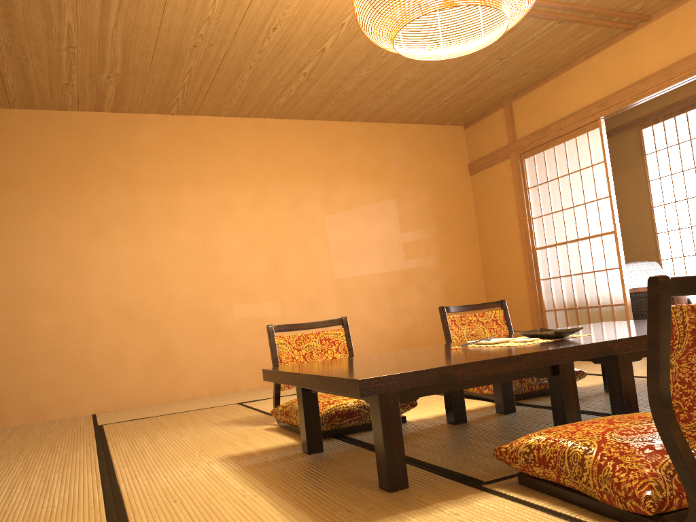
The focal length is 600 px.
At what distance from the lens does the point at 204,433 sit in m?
3.25

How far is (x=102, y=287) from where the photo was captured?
4.95 metres

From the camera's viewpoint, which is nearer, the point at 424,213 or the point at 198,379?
the point at 198,379

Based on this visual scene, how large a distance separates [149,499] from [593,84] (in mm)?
4618

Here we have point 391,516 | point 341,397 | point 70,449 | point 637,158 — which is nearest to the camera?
point 391,516

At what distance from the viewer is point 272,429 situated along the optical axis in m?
3.13

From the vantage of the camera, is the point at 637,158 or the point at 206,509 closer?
the point at 206,509

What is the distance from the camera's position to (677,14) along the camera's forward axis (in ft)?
14.0

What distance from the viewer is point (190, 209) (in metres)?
5.32

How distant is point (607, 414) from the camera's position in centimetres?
259

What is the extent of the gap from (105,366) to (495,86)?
4.19 m

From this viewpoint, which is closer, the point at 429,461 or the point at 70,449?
the point at 429,461

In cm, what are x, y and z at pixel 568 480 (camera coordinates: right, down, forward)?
(55, 52, 150)

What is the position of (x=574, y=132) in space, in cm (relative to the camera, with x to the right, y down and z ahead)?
(197, -122, 523)

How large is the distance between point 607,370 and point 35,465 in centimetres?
259

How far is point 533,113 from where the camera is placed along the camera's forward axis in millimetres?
5626

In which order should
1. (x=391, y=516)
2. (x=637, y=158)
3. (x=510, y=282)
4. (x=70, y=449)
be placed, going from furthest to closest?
1. (x=637, y=158)
2. (x=510, y=282)
3. (x=70, y=449)
4. (x=391, y=516)

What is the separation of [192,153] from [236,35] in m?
1.58

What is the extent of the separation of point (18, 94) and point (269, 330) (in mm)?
2973

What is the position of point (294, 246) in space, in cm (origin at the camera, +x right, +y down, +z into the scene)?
(-50, -25, 567)

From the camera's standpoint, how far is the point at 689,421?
1.25 m

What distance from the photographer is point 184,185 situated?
5.32 meters

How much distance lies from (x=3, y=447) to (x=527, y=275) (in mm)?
4526
